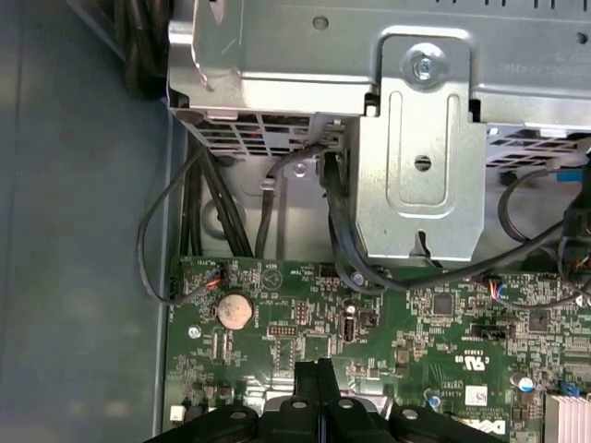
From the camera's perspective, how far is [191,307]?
0.709 ft

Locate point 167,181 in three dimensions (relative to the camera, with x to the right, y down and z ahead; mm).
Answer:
(-71, -25, 207)

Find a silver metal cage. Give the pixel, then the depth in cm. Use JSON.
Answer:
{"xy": [420, 166], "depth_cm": 13.8}

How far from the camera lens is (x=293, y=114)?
0.470 feet

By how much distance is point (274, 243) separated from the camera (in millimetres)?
232

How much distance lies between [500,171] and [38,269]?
24.6 centimetres

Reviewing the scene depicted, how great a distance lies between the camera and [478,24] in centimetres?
13.7

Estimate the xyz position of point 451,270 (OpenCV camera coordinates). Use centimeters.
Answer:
(9.3, 2.7, 21.4)

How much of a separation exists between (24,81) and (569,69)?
183 mm

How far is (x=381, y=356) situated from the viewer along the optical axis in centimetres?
21.6

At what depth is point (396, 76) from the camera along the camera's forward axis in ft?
0.45

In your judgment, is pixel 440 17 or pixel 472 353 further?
pixel 472 353

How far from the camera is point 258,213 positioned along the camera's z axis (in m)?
0.23

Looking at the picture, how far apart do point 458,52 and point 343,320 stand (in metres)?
0.14

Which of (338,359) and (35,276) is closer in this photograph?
(35,276)

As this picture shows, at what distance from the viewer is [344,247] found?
6.01 inches

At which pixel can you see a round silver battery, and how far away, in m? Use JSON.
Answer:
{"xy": [234, 312], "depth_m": 0.210}

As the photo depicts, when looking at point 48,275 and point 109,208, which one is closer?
point 48,275

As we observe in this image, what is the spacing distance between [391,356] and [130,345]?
5.66 inches
